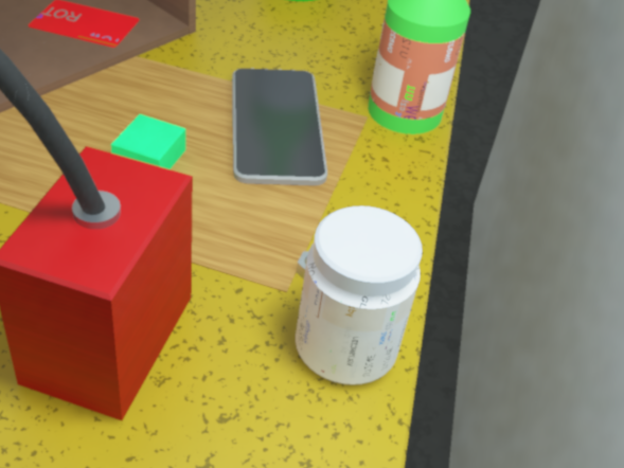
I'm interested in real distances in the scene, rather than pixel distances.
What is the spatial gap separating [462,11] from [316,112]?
138 millimetres

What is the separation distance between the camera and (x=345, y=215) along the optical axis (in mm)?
468

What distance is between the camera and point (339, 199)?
621 mm

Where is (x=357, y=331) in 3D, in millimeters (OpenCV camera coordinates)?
(25, 54, 460)

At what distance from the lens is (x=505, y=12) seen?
7.760 ft

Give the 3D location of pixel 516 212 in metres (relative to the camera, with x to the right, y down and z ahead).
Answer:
(0.289, -0.031, 1.198)

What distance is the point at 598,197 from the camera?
77.0cm

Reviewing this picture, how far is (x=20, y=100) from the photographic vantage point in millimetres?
354

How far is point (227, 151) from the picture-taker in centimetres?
64.6

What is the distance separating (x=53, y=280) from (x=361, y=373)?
188 mm

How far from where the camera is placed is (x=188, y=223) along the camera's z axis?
0.480 m

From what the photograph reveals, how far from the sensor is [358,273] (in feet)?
1.432

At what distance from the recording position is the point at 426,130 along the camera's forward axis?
0.692 meters

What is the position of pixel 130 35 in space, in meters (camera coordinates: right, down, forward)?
(-0.162, -0.178, 0.738)
